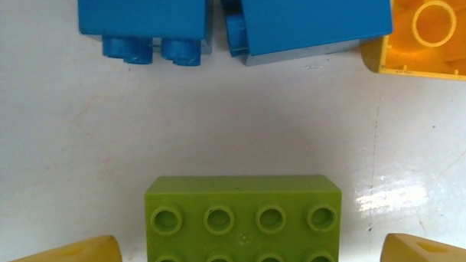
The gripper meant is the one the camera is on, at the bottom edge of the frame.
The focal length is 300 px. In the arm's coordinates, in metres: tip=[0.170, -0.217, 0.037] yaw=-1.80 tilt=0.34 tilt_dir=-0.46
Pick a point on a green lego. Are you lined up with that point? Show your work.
Green lego: at (243, 228)
Spot straight below the gripper: (249, 247)
Error right in the picture ≈ -0.001 m
Error up in the picture ≈ 0.006 m
Picture right, in the arm's axes = (cos(yaw), sin(yaw)) = (cos(-1.80), sin(-1.80)) = (-0.227, -0.974)
Picture up, in the arm's axes = (-sin(yaw), cos(yaw)) = (0.974, -0.227)
Move = error right × picture right + error up × picture up = -0.001 × (-0.227, -0.974) + 0.006 × (0.974, -0.227) = (0.006, 0.000) m
Goal = tip + move = (0.170, -0.217) + (0.006, 0.000) = (0.176, -0.217) m
Length of the move = √(0.006² + 0.000²) = 0.006 m
Lined up (within 0.02 m)? 0.006 < 0.02, so yes
